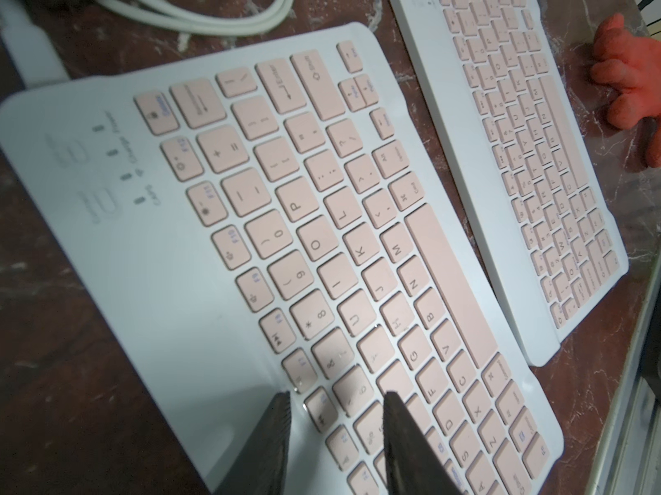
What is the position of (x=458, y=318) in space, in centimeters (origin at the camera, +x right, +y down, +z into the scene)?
(6.5, 3.4, 14.0)

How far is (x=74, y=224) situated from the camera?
0.083 meters

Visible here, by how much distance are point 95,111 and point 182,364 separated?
0.264ft

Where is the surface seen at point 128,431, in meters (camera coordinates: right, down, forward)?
(-0.062, 0.053, 0.086)

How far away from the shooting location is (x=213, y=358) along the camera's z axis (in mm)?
94

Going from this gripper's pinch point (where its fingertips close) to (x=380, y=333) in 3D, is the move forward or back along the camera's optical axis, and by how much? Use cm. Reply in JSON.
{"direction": "forward", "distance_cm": 2.5}

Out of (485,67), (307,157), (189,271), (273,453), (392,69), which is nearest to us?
(273,453)

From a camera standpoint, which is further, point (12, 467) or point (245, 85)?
point (245, 85)

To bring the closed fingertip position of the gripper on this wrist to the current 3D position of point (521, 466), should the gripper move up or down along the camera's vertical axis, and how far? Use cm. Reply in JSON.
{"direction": "down", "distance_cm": 5.8}

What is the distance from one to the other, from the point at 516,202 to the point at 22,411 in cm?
23.3

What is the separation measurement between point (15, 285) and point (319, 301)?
91 mm

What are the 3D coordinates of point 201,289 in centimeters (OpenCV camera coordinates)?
(-4.4, 1.3, 9.5)

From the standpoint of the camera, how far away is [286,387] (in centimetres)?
10.2

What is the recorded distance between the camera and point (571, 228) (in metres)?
0.193

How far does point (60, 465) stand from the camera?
7.9cm

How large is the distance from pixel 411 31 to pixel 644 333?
0.943ft

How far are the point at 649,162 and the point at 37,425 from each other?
45.6 cm

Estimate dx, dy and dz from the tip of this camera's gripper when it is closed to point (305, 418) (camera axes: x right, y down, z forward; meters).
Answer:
(-0.011, 0.009, 0.008)

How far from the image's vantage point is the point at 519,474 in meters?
0.144

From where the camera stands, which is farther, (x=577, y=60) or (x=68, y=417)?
(x=577, y=60)

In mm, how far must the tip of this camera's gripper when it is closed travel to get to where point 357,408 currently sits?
22

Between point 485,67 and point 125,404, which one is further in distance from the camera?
point 485,67

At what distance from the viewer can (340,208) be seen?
0.120 meters

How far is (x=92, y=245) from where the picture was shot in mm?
84

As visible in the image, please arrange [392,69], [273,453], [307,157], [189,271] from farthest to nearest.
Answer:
[392,69], [307,157], [189,271], [273,453]

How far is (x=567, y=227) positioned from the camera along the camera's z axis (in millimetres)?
192

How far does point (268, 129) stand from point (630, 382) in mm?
301
